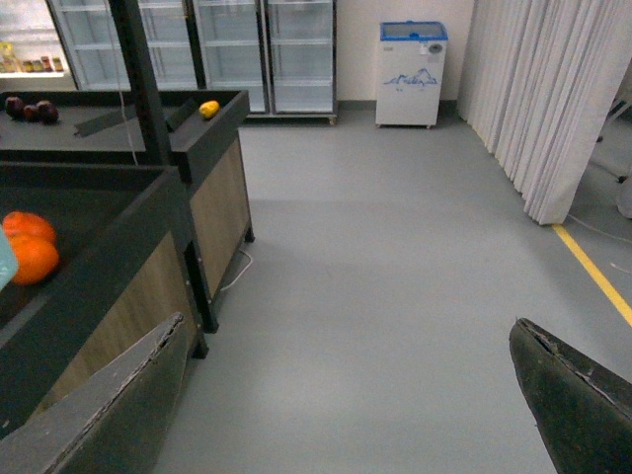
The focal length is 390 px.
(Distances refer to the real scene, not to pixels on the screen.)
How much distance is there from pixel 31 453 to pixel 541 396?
9.8 cm

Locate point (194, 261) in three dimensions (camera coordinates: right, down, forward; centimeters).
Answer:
(-34.8, 5.5, 111.8)

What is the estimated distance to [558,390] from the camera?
8.2 cm

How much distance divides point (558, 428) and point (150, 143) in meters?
0.985

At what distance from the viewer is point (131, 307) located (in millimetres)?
838

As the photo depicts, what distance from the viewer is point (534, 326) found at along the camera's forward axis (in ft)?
0.307

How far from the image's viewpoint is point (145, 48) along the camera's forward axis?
859mm

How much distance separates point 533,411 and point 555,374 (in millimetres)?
14

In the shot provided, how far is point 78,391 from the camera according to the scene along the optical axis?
7.2 centimetres

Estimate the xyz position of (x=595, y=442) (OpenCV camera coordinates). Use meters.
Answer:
(0.053, 0.038, 0.073)

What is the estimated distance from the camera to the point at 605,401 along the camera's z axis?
0.232 ft

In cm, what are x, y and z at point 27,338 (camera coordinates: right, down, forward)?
(-40.3, 13.4, 54.3)

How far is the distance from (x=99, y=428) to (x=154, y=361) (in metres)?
0.017

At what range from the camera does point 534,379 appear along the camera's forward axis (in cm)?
8.9

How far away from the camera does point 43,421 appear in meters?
0.065

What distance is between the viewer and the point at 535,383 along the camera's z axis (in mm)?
89
